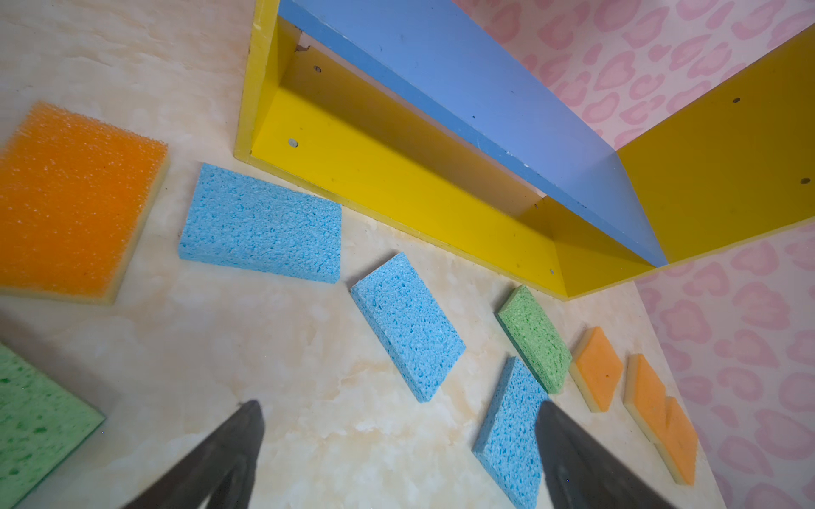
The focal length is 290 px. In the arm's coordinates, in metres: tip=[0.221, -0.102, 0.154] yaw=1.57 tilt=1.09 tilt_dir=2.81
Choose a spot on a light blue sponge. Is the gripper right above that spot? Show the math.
Light blue sponge: pixel (505, 449)
Going straight down, the gripper lands at: (282, 427)
Offset right in the image: about 0.211 m
Offset up in the image: about -0.019 m
Image right, in the arm's axes = (cos(yaw), sin(yaw)) = (cos(1.57), sin(1.57)) = (0.001, 1.000)
Image up, in the arm's axes = (-sin(yaw), cos(yaw)) = (-1.000, 0.001)
Move = offset right * image right + offset up * image up = 0.211 * (0.001, 1.000) + (-0.019) * (-1.000, 0.001) = (0.019, 0.211) m
Goal = tip + move = (0.221, -0.102) + (0.019, 0.211) = (0.240, 0.109) m
Distance to move = sqrt(0.019^2 + 0.211^2) = 0.212 m
Lined up (within 0.02 m)? 0.212 >= 0.02, so no
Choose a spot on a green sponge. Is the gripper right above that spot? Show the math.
Green sponge: pixel (527, 325)
Going straight down, the gripper lands at: (282, 427)
Offset right in the image: about 0.279 m
Offset up in the image: about 0.104 m
Image right, in the arm's axes = (cos(yaw), sin(yaw)) = (cos(1.57), sin(1.57)) = (0.001, 1.000)
Image up, in the arm's axes = (-sin(yaw), cos(yaw)) = (-1.000, 0.001)
Move = offset right * image right + offset up * image up = 0.279 * (0.001, 1.000) + 0.104 * (-1.000, 0.001) = (-0.104, 0.279) m
Goal = tip + move = (0.221, -0.102) + (-0.104, 0.279) = (0.117, 0.177) m
Distance to move = sqrt((-0.104)^2 + 0.279^2) = 0.298 m
Lined up (within 0.02 m)? 0.298 >= 0.02, so no
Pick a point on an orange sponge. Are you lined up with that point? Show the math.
Orange sponge: pixel (80, 172)
Going straight down, the gripper lands at: (282, 427)
Offset right in the image: about -0.155 m
Offset up in the image: about 0.133 m
Image right, in the arm's axes = (cos(yaw), sin(yaw)) = (cos(1.57), sin(1.57)) = (0.001, 1.000)
Image up, in the arm's axes = (-sin(yaw), cos(yaw)) = (-1.000, 0.001)
Move = offset right * image right + offset up * image up = -0.155 * (0.001, 1.000) + 0.133 * (-1.000, 0.001) = (-0.133, -0.155) m
Goal = tip + move = (0.221, -0.102) + (-0.133, -0.155) = (0.088, -0.257) m
Distance to move = sqrt((-0.133)^2 + (-0.155)^2) = 0.204 m
Lined up (within 0.02 m)? 0.204 >= 0.02, so no
